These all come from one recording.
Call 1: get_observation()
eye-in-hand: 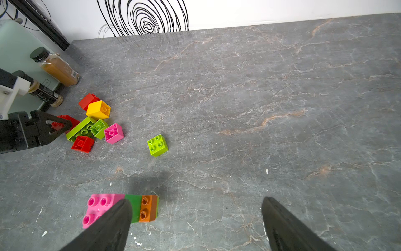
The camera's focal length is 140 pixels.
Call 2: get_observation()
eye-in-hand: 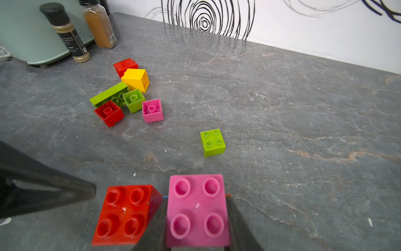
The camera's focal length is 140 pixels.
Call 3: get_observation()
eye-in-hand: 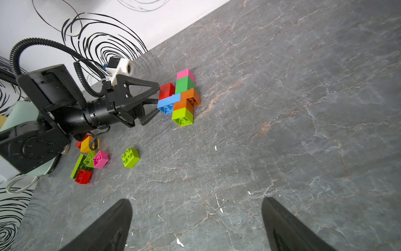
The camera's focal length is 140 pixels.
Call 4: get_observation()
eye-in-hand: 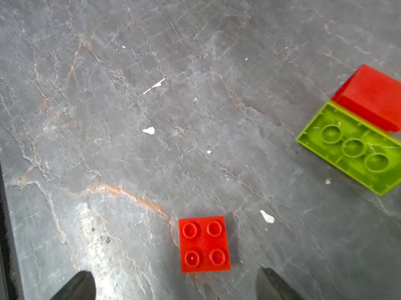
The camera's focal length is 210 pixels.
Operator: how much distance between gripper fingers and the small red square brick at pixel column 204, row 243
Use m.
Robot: about 0.047 metres
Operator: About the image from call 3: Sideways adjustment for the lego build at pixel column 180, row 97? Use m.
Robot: 0.036 metres left
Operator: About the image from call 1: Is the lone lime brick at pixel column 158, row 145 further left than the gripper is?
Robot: yes
